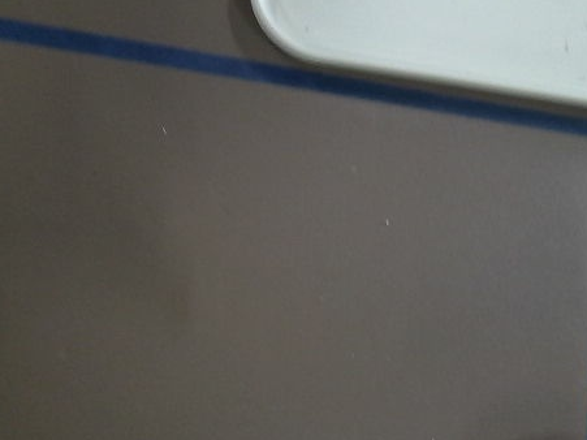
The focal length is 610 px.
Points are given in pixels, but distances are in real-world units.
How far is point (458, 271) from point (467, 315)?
0.022m

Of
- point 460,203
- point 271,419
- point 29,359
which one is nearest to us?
point 29,359

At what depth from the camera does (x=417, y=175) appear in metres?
0.294

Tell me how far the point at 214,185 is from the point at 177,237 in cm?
2.8

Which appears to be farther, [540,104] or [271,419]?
[540,104]

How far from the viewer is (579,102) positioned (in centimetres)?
31.6

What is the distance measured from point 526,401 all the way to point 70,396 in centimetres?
21.4

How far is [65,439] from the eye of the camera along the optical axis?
24.6 cm

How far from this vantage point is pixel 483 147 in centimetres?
30.4

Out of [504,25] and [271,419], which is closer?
[271,419]

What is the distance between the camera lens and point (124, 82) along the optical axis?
266 mm

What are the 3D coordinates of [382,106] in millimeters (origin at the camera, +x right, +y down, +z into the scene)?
(42, -54, 293)

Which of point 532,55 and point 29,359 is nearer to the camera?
point 29,359

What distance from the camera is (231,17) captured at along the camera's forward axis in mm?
280

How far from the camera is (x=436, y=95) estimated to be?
30.1 cm

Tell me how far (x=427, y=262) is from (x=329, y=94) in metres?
0.092

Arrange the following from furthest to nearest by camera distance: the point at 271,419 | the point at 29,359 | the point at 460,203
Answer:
1. the point at 460,203
2. the point at 271,419
3. the point at 29,359

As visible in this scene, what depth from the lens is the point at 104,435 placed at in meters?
0.249

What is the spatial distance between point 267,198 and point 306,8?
92 mm

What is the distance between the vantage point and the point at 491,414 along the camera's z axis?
291 millimetres

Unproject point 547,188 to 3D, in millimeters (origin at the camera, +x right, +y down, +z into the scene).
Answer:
(128, -16, 310)

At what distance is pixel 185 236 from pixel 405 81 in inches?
5.11

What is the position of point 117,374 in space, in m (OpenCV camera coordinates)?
(-0.075, 0.065, 0.253)
